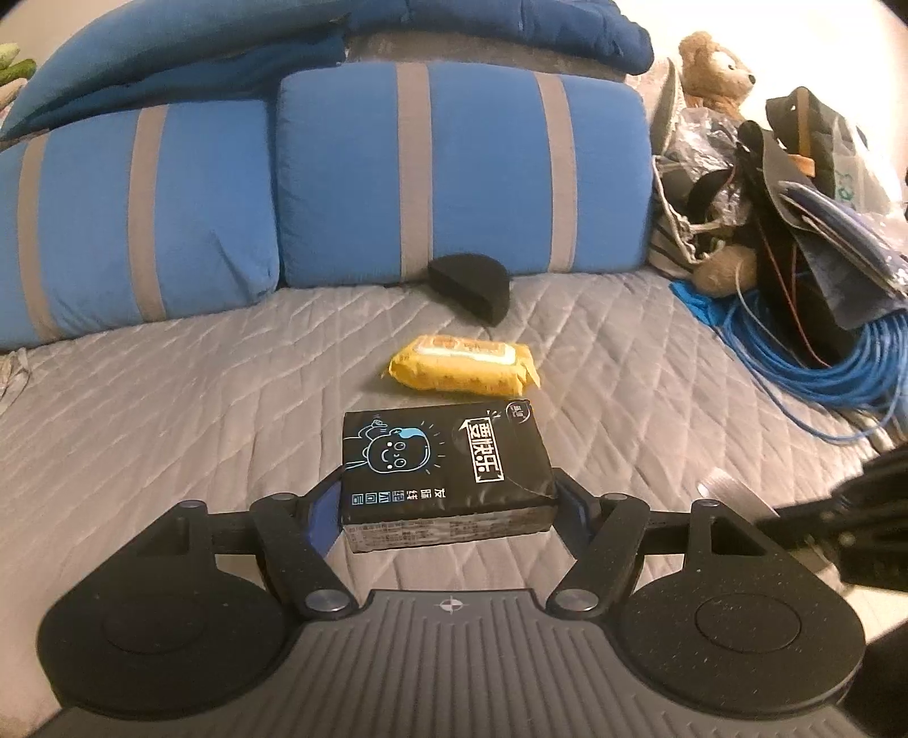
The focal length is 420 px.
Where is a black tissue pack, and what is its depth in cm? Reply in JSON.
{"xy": [446, 463], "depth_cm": 13.3}
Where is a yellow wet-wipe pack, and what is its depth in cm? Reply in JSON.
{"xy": [463, 372], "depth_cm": 38.1}
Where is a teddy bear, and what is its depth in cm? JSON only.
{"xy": [718, 68], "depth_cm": 61.5}
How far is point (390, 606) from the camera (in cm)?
6.1
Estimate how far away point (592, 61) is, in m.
0.567
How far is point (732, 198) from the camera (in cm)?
54.1
